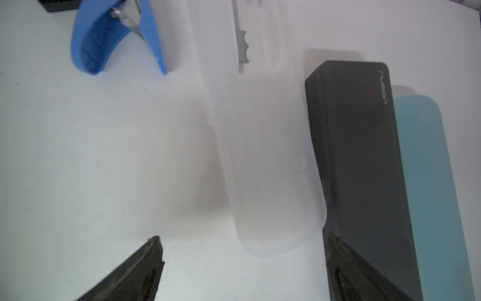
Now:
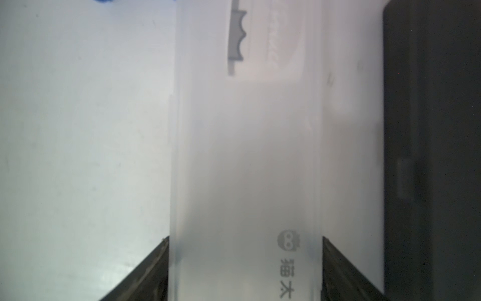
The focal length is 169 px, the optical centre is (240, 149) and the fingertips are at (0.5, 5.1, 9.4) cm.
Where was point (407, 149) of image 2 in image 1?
[326, 173]
